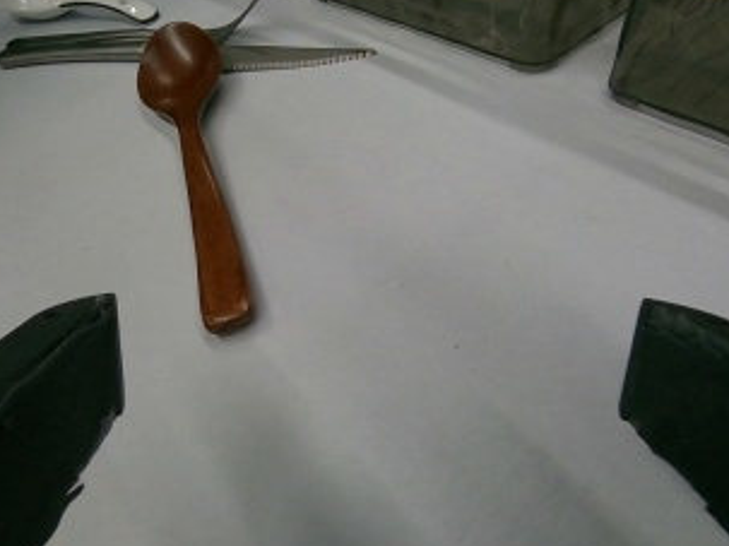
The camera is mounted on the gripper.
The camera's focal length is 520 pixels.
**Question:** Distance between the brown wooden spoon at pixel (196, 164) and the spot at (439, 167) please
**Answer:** 89 millimetres

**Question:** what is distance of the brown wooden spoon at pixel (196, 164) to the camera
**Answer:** 191 millimetres

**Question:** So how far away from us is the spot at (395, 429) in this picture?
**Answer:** 126 millimetres

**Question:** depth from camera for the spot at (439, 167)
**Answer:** 185 millimetres

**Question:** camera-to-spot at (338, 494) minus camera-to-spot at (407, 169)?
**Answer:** -68 millimetres

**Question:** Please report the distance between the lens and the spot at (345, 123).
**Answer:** 208 millimetres

